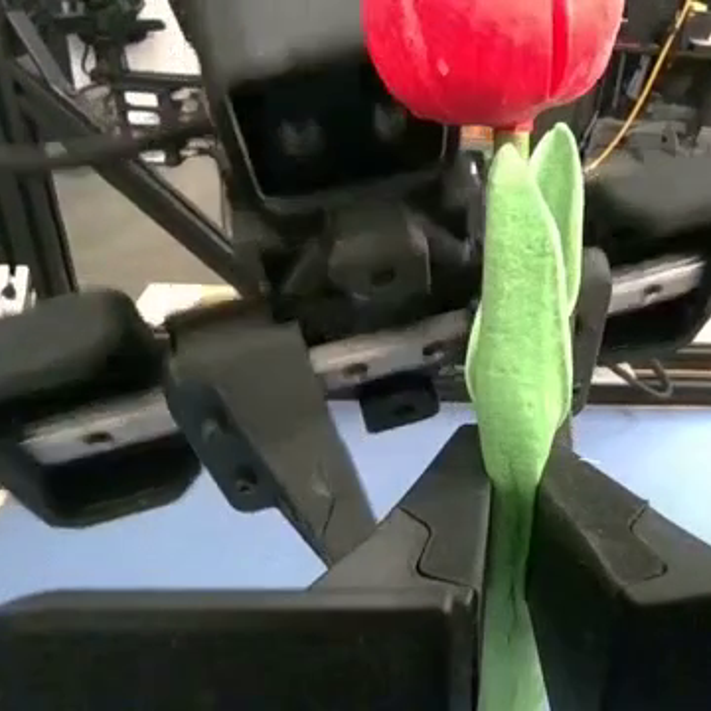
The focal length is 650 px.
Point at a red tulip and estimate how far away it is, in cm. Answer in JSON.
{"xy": [492, 50], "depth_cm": 9.0}
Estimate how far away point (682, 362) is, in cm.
56.4
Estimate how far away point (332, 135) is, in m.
0.13
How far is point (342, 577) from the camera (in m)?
0.06
